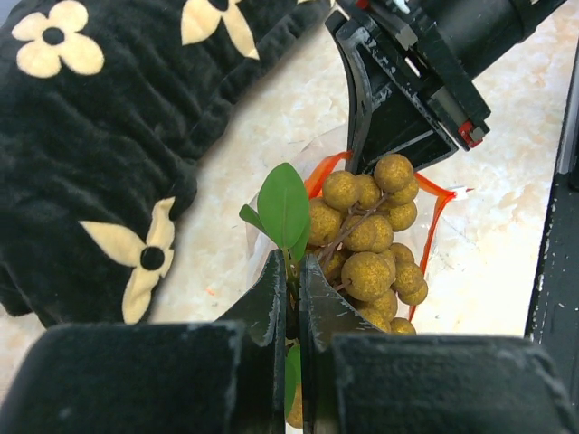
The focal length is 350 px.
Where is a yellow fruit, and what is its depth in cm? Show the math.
Location: (340, 192)
Edges: (338, 170), (342, 211)
Span in pixels = sqrt((342 - 338)**2 + (211 - 170)**2) = 41 px
Physical span ~ 2.2 cm
Depth = focal length * physical span / span in pixels = 350 * 2.2 / 41 = 18.8 cm
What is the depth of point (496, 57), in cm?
18.4
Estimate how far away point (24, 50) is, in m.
0.368
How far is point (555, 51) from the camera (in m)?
0.496
